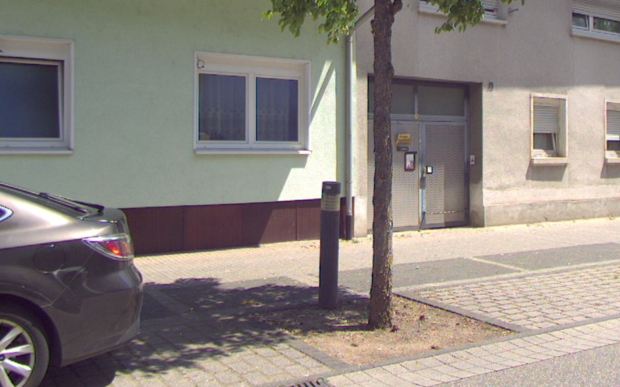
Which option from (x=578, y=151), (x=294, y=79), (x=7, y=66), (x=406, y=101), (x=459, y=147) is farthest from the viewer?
(x=578, y=151)

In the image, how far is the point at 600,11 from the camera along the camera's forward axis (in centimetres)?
1529

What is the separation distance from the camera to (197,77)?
33.1 feet

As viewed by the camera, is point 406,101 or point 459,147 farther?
point 459,147

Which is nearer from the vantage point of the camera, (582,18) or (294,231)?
(294,231)

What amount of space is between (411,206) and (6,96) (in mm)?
7268

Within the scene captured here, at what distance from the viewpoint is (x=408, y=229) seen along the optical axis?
1223 centimetres

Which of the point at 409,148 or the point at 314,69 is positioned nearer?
the point at 314,69

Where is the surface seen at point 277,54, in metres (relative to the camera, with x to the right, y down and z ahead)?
(-0.51, -2.11, 10.35)

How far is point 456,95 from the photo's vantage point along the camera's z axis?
1329 cm

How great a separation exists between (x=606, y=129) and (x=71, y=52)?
486 inches

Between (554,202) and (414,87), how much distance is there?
428 centimetres

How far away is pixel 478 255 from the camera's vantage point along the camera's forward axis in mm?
9561

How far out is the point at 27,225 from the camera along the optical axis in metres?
4.08

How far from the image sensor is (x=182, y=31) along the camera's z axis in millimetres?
9504

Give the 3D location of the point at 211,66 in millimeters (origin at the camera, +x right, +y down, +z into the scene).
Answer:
(-1484, -1850, 9927)

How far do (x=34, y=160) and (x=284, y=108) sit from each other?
13.3 ft

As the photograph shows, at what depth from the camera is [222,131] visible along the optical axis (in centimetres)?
1038

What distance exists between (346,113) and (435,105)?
266 centimetres

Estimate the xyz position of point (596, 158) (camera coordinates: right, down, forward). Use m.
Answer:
(6.58, -0.78, 15.21)

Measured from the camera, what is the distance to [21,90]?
8620 millimetres

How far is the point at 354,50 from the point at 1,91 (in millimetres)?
5666

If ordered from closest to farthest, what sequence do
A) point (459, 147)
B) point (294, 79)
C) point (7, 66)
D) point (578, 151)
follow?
point (7, 66) → point (294, 79) → point (459, 147) → point (578, 151)
